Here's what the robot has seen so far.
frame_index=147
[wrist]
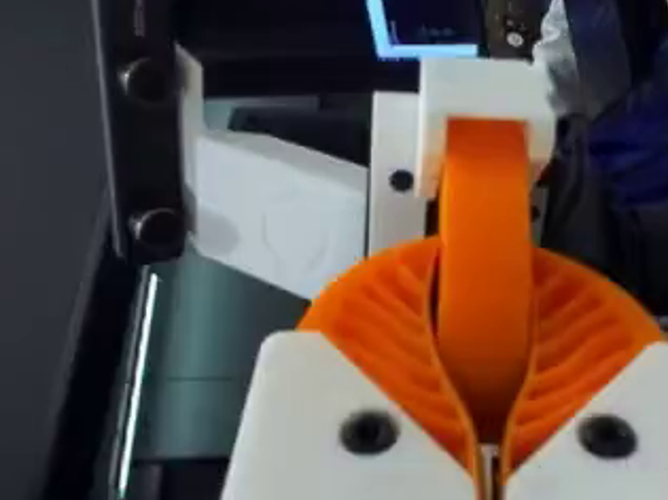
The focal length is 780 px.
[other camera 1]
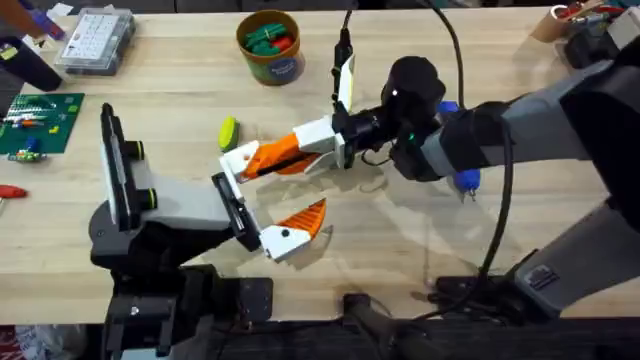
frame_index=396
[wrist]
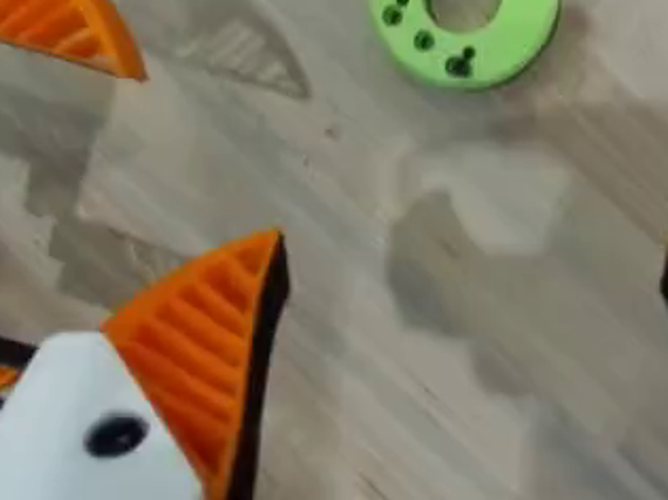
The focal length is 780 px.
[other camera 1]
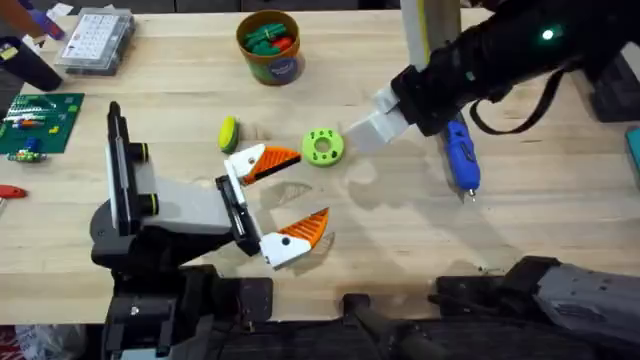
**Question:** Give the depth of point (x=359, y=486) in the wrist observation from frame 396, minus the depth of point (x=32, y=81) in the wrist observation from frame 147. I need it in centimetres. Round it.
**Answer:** -293

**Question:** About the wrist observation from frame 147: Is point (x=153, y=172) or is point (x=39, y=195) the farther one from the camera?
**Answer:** point (x=39, y=195)

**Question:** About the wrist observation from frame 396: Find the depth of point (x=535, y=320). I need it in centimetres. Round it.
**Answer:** 39

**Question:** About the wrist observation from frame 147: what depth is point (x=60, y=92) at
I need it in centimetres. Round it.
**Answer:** 333

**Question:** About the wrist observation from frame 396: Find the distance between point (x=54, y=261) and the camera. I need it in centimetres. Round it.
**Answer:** 45

